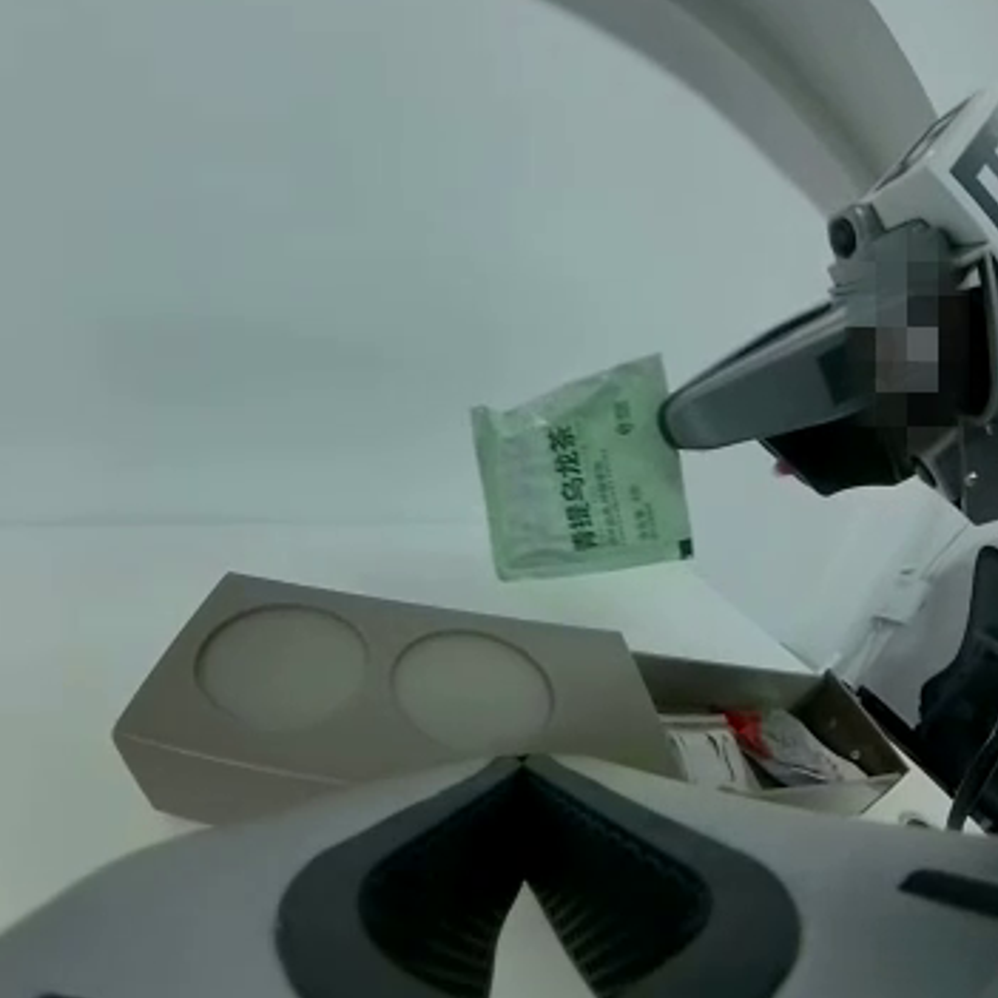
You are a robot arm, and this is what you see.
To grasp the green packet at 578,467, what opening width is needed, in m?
0.085 m
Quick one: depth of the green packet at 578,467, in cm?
17.6 cm
